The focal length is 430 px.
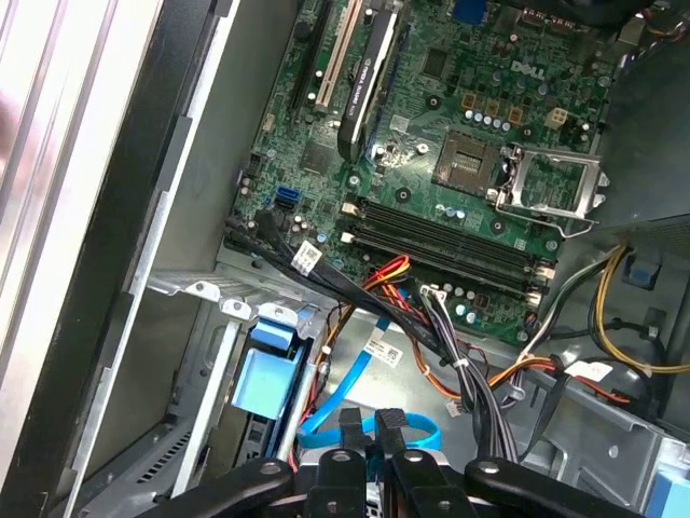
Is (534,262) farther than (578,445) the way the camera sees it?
Yes

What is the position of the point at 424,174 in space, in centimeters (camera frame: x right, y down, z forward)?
(6.2, -6.8, 32.4)

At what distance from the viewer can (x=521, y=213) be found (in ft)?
1.05

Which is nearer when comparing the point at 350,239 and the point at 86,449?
the point at 86,449

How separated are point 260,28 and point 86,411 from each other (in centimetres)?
23.2

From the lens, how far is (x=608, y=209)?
28.5 cm

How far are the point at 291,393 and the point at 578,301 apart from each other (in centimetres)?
24.7

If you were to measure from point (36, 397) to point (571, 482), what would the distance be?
256mm

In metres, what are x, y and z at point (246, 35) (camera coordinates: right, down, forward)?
(-0.055, -0.131, 0.243)

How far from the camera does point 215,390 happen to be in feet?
0.61

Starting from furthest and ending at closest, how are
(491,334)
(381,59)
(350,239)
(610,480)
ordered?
(491,334), (350,239), (381,59), (610,480)

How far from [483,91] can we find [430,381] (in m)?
0.22

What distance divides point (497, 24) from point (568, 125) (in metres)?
0.09

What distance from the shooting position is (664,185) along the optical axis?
23.8cm

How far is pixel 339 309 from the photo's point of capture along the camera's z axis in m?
0.27

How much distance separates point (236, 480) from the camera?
0.326 feet

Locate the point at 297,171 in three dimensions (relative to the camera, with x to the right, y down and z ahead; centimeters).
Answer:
(-3.4, -7.0, 32.4)

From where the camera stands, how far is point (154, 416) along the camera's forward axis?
30.3 cm

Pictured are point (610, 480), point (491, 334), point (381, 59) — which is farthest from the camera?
point (491, 334)

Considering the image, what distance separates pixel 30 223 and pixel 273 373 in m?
0.29

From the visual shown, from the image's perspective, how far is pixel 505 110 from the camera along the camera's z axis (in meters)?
0.32

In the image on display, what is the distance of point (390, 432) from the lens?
140 millimetres

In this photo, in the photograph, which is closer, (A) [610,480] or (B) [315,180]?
(A) [610,480]
